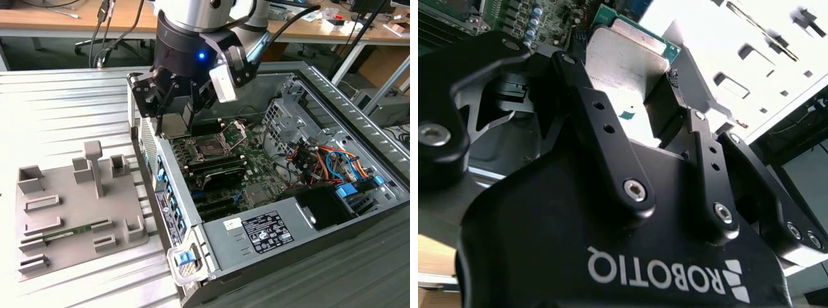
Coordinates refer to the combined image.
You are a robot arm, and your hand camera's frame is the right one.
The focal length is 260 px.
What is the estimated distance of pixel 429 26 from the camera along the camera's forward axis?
295 millimetres

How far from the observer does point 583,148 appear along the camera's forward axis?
8.1 centimetres

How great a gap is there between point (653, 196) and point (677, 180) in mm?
23

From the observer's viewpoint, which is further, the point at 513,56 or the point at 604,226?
the point at 513,56

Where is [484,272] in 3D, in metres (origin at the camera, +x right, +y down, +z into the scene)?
(-0.029, 0.025, 0.053)

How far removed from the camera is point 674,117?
0.140m

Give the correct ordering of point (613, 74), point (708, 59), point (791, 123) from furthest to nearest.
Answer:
point (791, 123) > point (708, 59) > point (613, 74)

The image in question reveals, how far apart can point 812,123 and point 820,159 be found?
0.375m

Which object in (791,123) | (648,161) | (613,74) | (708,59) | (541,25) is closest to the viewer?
(648,161)

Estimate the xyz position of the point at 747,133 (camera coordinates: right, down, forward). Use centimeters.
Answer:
(22.1, -3.4, 44.4)

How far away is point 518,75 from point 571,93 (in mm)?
29

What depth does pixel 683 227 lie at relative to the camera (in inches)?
3.09

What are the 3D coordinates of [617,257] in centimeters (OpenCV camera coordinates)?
(-0.1, 2.6, 6.3)

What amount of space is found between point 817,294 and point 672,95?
55.59 inches

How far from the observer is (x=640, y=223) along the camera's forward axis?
0.228 ft

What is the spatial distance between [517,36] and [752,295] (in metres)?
0.330

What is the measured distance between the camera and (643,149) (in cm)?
9.6

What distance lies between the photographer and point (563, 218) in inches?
2.55

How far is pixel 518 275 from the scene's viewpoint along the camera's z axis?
5.2cm

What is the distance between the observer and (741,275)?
7.5cm

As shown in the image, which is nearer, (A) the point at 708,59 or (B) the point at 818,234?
(B) the point at 818,234

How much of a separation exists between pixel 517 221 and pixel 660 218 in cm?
4.0
